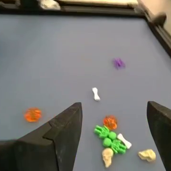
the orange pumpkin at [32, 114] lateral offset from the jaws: 0.12 metres left.
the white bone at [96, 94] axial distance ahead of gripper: 0.17 metres.
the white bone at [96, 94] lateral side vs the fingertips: Left.
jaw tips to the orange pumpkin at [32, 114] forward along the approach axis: 0.12 metres.
